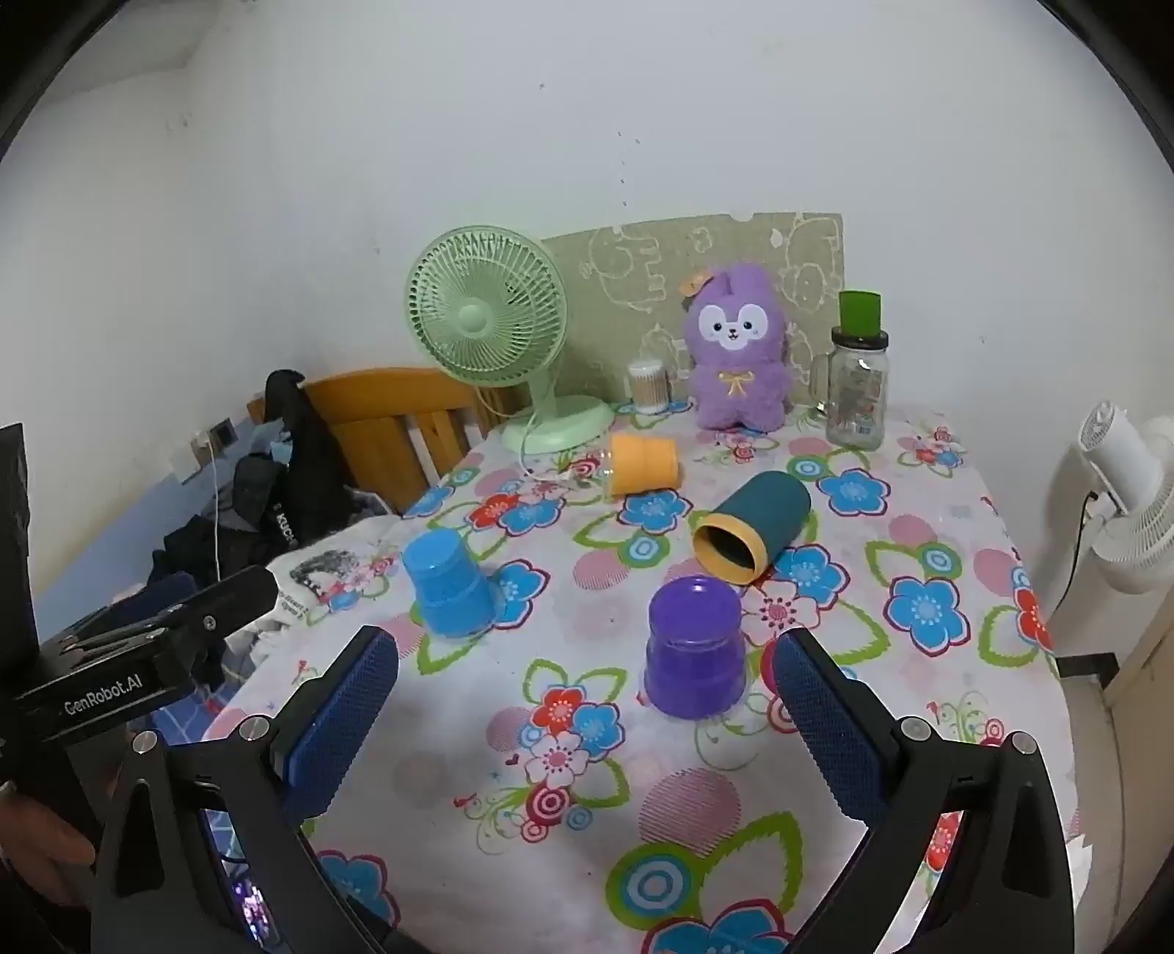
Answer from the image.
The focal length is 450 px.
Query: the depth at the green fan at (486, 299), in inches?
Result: 19.1 in
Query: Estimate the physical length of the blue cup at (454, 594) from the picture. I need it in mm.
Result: 94 mm
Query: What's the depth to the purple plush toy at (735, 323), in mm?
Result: 527 mm
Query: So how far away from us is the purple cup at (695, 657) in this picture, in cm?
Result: 23.6 cm
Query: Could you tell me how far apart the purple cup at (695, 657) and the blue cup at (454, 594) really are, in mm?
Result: 200 mm
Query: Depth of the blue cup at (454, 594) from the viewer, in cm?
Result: 34.7 cm
